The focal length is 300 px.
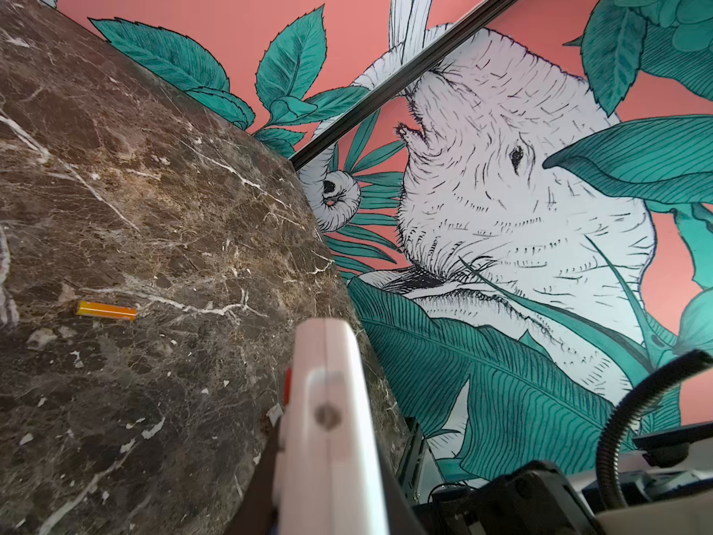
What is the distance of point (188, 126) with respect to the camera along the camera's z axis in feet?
1.47

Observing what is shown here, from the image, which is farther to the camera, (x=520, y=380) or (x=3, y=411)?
(x=520, y=380)

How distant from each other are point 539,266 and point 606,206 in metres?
0.16

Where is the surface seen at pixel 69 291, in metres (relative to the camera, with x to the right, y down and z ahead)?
(-0.226, 0.018, 0.210)

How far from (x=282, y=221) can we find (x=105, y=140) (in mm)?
333

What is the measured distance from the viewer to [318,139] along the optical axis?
0.85 m

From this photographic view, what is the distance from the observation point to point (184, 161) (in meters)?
0.40

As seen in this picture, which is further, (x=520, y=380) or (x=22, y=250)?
(x=520, y=380)

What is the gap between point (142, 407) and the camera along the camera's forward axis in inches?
8.89

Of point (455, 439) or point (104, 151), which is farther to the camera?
point (455, 439)

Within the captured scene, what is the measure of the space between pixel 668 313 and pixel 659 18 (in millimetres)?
527

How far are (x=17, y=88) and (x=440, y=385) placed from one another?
33.34 inches

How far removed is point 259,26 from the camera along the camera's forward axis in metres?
0.50

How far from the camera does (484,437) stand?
9.0 cm

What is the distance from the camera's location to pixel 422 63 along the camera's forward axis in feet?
2.53

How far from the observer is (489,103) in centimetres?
74.0

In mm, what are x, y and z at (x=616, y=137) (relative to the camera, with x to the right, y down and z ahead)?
(512, -245, 662)
